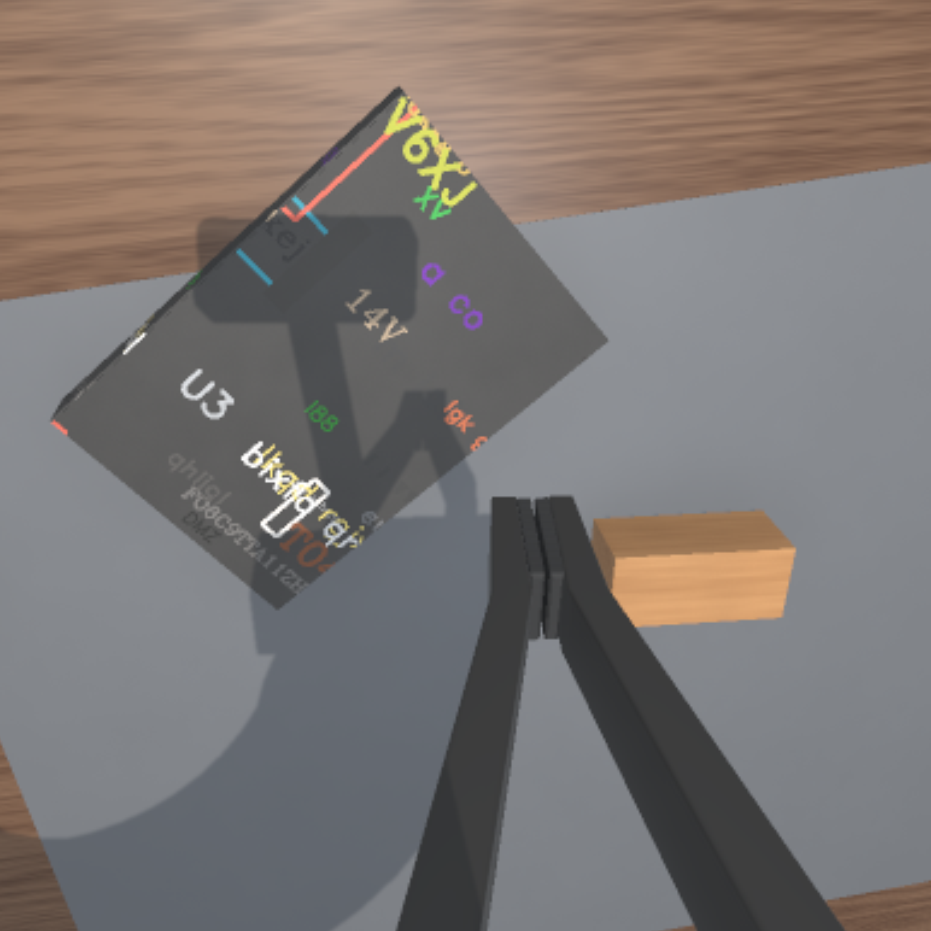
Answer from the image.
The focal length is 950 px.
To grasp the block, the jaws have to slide right.
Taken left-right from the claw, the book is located 50 millimetres to the left.
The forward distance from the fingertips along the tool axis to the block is 186 millimetres.
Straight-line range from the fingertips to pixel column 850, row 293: 309 millimetres.
